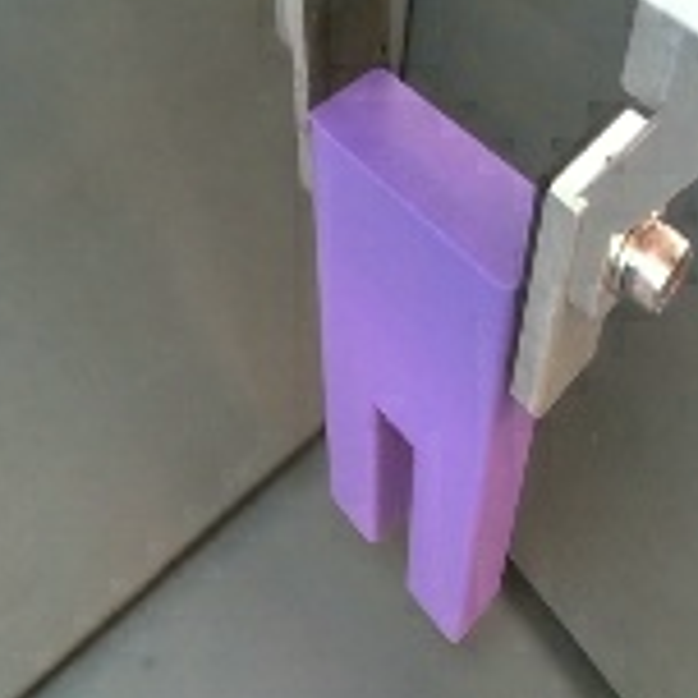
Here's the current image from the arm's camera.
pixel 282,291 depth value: 26.2 centimeters
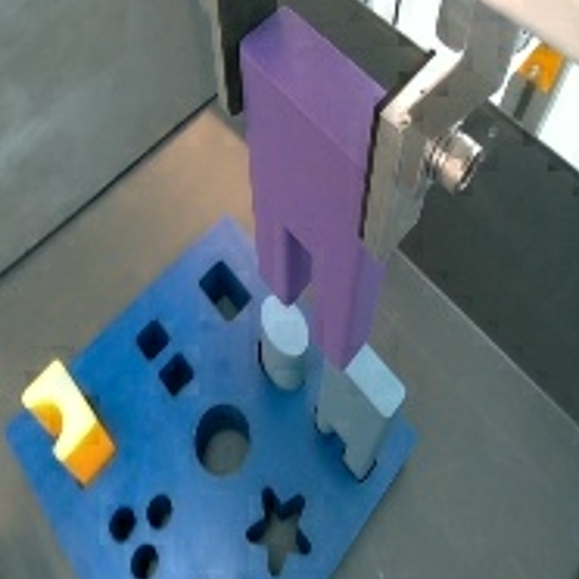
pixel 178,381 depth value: 42.8 centimeters
